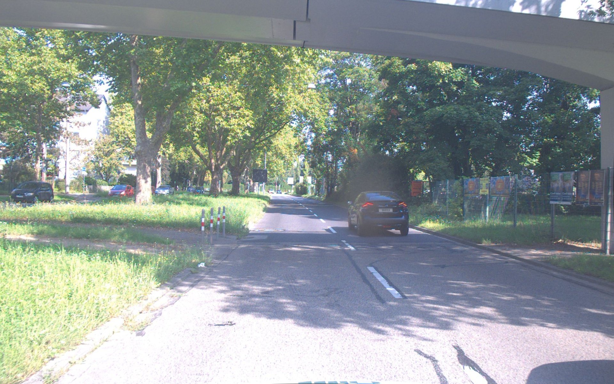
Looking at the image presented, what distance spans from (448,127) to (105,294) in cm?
2515

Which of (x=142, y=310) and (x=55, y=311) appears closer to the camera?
(x=55, y=311)

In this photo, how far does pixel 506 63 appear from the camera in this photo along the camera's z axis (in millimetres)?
12698

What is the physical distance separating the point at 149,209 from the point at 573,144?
21334 mm

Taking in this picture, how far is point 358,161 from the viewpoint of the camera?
4090cm

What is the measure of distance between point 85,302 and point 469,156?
1050 inches

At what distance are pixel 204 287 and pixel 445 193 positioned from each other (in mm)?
18731

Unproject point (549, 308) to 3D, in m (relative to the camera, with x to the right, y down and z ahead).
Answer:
(3.12, 1.49, 6.78)

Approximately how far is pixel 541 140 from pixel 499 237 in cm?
1561

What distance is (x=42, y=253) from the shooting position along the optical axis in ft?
27.1

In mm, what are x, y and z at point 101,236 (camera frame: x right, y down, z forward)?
(-5551, 1188, 13607)

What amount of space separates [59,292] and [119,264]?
201 cm

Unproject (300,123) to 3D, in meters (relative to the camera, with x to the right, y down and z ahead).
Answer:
(-1.23, -6.88, 57.10)

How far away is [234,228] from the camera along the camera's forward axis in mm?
18707

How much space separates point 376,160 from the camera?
3512 centimetres

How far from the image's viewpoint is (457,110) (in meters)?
26.1

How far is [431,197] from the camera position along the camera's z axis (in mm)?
27650

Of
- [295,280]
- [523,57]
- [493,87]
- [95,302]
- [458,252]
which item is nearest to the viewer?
[95,302]

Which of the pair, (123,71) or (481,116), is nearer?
(123,71)

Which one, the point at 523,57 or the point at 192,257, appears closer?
the point at 192,257

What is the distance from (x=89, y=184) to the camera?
69.7 meters

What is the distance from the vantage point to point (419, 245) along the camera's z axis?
1469 centimetres

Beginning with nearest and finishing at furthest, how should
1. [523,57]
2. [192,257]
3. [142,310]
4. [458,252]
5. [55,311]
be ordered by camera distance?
[55,311], [142,310], [192,257], [523,57], [458,252]
